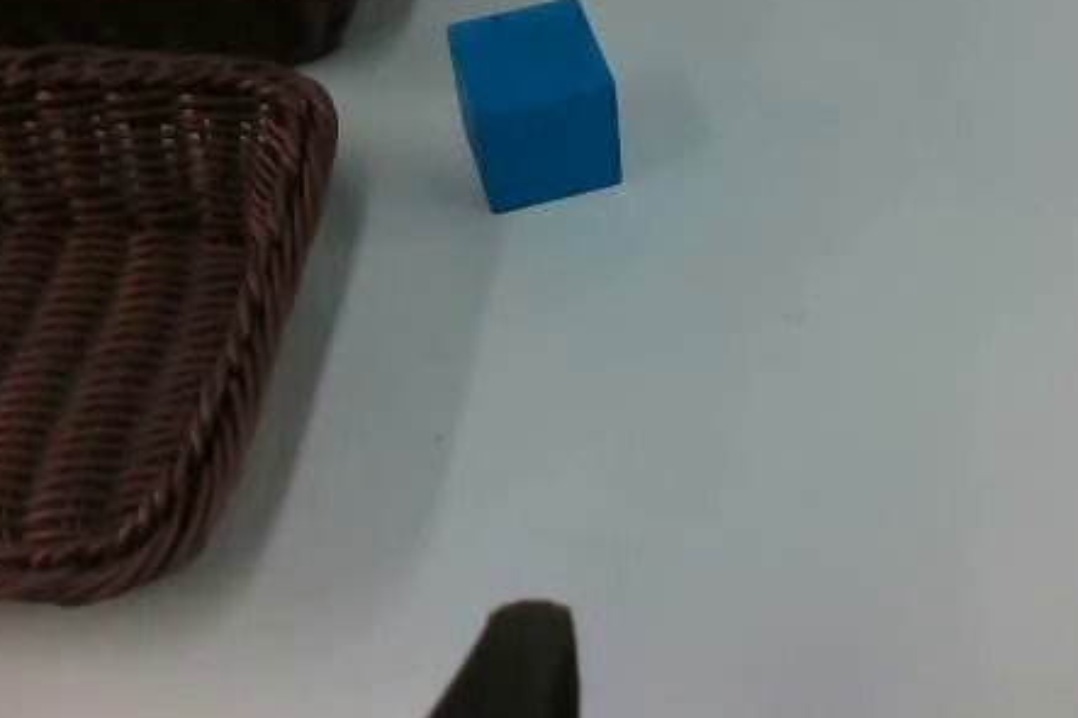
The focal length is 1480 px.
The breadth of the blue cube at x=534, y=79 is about 52 millimetres.
